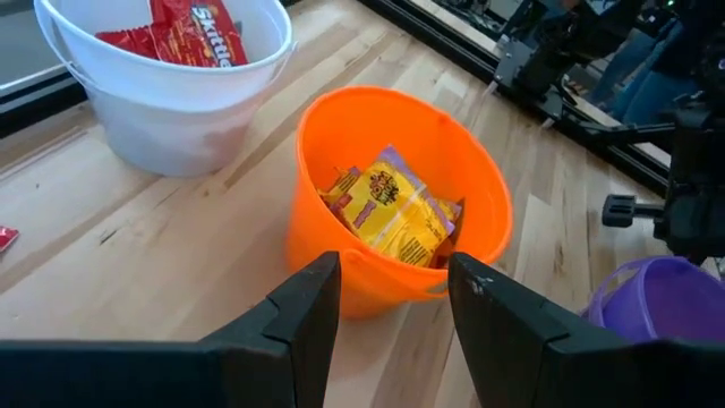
Is the orange cup on the gripper's line, within 1 centimeter? Write 1 for yes and 0 for no.

0

What is the remaining forward travel for the fingers to reach the orange cup (cm)? Round it.

18 centimeters

